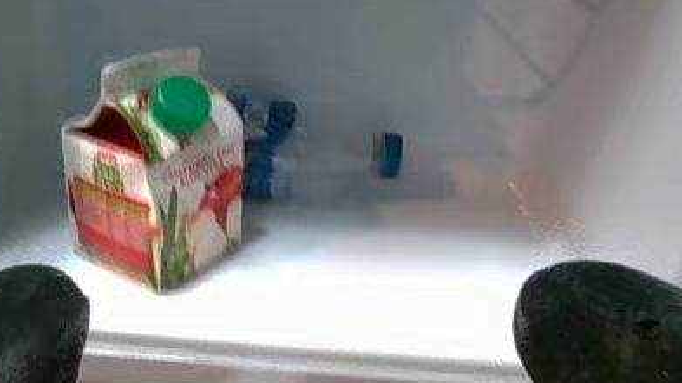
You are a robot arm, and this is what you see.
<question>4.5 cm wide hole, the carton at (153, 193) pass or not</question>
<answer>No</answer>
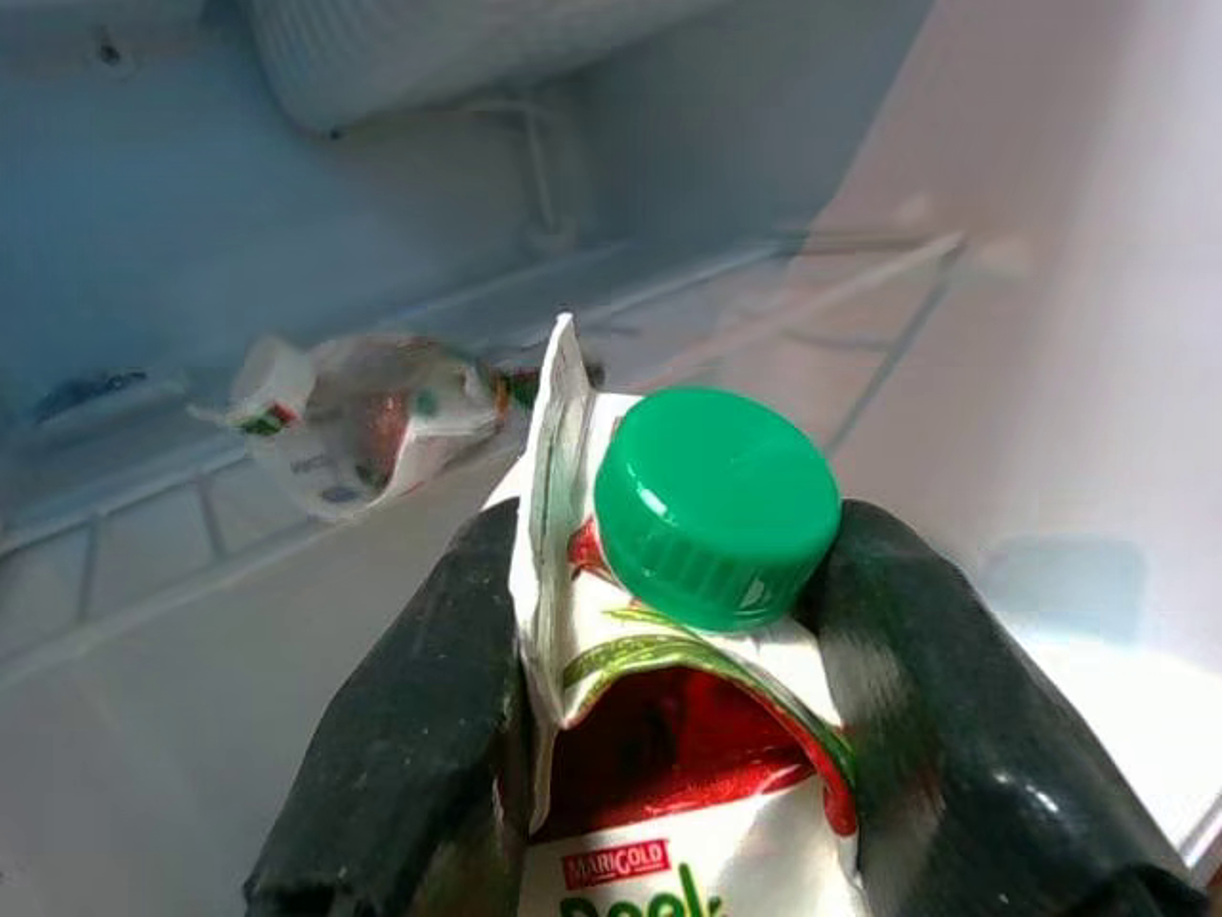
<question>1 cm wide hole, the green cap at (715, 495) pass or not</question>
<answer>No</answer>
